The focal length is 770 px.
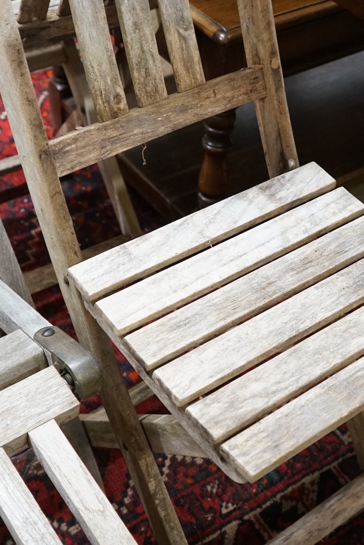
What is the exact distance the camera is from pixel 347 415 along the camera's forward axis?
0.99 m

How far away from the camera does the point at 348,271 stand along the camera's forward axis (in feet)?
3.89

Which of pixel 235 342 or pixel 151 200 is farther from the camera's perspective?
pixel 151 200

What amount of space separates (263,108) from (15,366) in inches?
25.3

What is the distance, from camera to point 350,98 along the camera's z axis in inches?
103

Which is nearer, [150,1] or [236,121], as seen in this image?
[150,1]

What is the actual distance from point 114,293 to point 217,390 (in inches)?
9.1

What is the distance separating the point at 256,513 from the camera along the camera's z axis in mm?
1613

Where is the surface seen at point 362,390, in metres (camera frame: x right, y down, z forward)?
(0.24, 0.16, 1.01)

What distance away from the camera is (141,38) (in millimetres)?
1239

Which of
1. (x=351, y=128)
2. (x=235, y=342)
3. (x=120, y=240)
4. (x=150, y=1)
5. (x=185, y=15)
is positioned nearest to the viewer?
(x=235, y=342)

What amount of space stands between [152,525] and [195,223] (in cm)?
54

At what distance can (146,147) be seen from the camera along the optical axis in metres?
2.39

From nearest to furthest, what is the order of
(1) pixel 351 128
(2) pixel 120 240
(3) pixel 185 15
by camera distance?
(3) pixel 185 15
(2) pixel 120 240
(1) pixel 351 128

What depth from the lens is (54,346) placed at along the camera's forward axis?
3.75 feet

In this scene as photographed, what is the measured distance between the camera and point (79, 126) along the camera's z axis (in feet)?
6.47

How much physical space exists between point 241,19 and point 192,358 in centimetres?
66

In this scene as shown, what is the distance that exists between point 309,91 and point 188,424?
1922 mm

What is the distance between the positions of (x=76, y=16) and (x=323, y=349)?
2.05 feet

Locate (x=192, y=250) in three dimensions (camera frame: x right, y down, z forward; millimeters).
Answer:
(18, -35, 1210)

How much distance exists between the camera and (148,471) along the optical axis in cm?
132

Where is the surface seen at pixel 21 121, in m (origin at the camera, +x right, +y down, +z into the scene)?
(-0.23, -0.22, 1.11)

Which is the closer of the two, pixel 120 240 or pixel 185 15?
pixel 185 15
